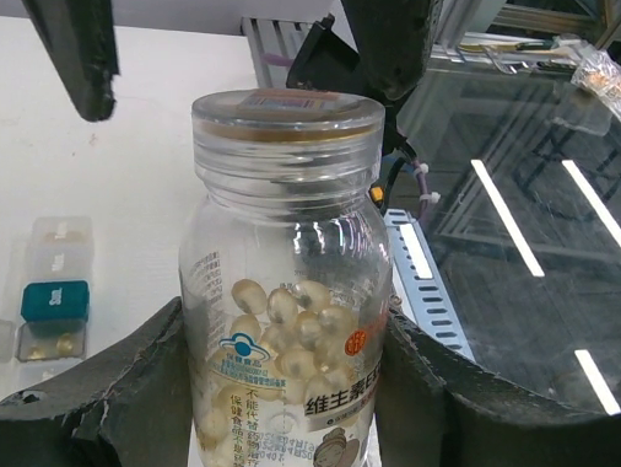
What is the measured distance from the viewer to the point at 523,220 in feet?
1.639

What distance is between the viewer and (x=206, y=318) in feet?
0.333

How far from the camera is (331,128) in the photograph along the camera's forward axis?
0.279 ft

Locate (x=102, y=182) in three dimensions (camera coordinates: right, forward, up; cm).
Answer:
(-17.7, 40.2, 4.3)

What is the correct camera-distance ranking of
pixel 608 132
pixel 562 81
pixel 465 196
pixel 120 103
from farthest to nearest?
pixel 562 81, pixel 608 132, pixel 465 196, pixel 120 103

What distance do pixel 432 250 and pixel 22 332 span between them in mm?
333

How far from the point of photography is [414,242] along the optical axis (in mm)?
445

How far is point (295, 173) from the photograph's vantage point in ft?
0.284

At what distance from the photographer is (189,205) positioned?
0.409m

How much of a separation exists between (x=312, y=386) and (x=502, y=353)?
1.083 feet

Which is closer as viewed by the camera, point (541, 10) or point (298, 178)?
point (298, 178)

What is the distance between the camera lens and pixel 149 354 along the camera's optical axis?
95 millimetres

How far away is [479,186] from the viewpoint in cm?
51.9

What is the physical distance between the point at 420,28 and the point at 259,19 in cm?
58.7

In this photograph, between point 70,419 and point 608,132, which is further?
point 608,132

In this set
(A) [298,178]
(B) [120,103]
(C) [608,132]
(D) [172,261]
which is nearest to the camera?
(A) [298,178]

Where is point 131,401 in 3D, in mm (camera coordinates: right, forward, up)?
(-30, 79, -28)

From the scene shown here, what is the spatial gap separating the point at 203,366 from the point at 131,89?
45.0 centimetres

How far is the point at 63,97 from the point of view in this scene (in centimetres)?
45.9

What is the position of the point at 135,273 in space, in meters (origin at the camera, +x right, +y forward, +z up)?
(-0.132, 0.355, -0.030)

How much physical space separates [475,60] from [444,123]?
0.593ft

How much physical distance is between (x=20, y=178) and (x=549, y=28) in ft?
8.352

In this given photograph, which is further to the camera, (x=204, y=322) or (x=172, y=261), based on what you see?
(x=172, y=261)
